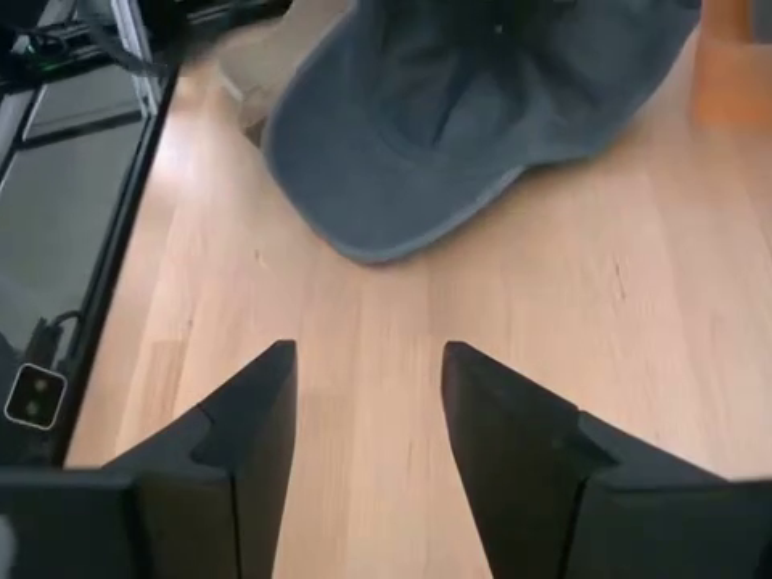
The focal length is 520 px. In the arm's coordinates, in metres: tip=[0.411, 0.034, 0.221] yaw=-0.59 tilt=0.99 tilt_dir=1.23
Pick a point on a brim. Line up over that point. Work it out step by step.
Brim: at (380, 198)
Where the gripper would land: (477, 533)
Gap right in the image ≈ -0.032 m
Gap up in the image ≈ 0.223 m
Image right, in the arm's axes = (cos(yaw), sin(yaw)) = (cos(-0.59), sin(-0.59)) = (0.831, -0.556)
Image up, in the arm's axes = (-sin(yaw), cos(yaw)) = (0.556, 0.831)
Move = gap right · image right + gap up · image up = -0.032 · (0.831, -0.556) + 0.223 · (0.556, 0.831) = (0.097, 0.203) m
Target = tip + move = (0.411, 0.034) + (0.097, 0.203) = (0.508, 0.237) m
Length of the move = √(0.097² + 0.203²) = 0.225 m
Lined up to begin with (within 0.02 m)? 0.225 ≥ 0.02, so no
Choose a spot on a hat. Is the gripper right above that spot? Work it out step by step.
Hat: at (452, 94)
Where the gripper would land: (477, 533)
Gap right in the image ≈ 0.032 m (measured in the arm's xy plane; from this camera angle, the point appears left of the landing spot)
Gap up in the image ≈ 0.295 m
Image right, in the arm's axes = (cos(yaw), sin(yaw)) = (cos(-0.59), sin(-0.59)) = (0.831, -0.556)
Image up, in the arm's axes = (-sin(yaw), cos(yaw)) = (0.556, 0.831)
Move = gap right · image right + gap up · image up = 0.032 · (0.831, -0.556) + 0.295 · (0.556, 0.831) = (0.191, 0.227) m
Target = tip + move = (0.411, 0.034) + (0.191, 0.227) = (0.602, 0.261) m
Length of the move = √(0.191² + 0.227²) = 0.297 m
Lined up (within 0.02 m)? 0.297 ≥ 0.02, so no
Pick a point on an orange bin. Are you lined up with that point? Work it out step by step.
Orange bin: at (763, 82)
Where the gripper would land: (477, 533)
Gap right in the image ≈ 0.200 m
Gap up in the image ≈ 0.218 m
Image right, in the arm's axes = (cos(yaw), sin(yaw)) = (cos(-0.59), sin(-0.59)) = (0.831, -0.556)
Image up, in the arm's axes = (-sin(yaw), cos(yaw)) = (0.556, 0.831)
Move = gap right · image right + gap up · image up = 0.200 · (0.831, -0.556) + 0.218 · (0.556, 0.831) = (0.287, 0.070) m
Target = tip + move = (0.411, 0.034) + (0.287, 0.070) = (0.698, 0.104) m
Length of the move = √(0.287² + 0.070²) = 0.295 m
Lined up (within 0.02 m)? 0.295 ≥ 0.02, so no
